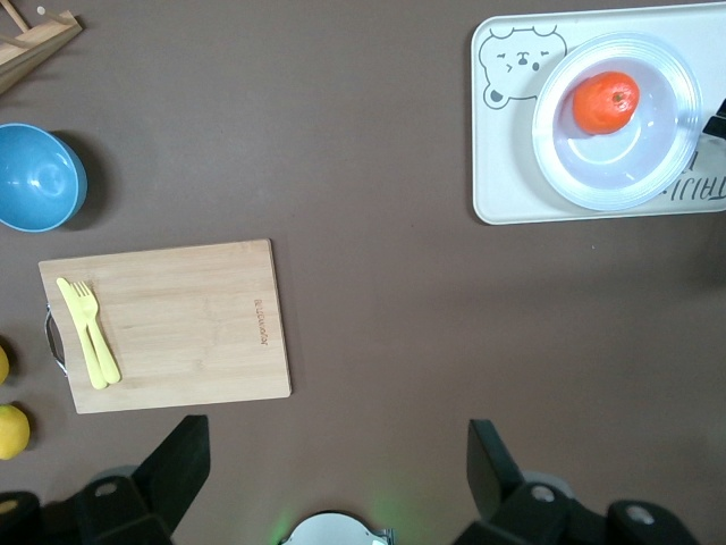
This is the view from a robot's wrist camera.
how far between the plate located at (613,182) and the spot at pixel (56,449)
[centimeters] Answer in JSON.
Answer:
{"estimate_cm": 93.4}
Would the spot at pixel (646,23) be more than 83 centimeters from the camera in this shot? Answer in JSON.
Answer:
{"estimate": false}
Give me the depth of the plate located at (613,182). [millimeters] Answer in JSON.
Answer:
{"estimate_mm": 608}
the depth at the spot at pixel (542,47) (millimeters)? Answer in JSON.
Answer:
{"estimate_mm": 572}
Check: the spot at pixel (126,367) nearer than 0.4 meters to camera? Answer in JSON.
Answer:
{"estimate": false}
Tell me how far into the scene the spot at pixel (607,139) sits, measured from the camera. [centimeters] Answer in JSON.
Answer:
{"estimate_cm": 59.7}
